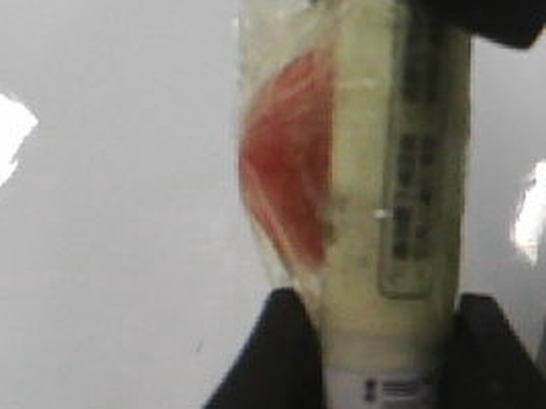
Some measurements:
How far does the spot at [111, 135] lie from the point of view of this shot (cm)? 23.2 centimetres
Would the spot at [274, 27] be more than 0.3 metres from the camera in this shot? nope
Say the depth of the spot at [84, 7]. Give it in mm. 251 millimetres
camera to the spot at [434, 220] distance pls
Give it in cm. 9.9 centimetres
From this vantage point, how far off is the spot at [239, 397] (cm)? 9.1 centimetres
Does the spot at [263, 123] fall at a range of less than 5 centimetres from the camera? nope
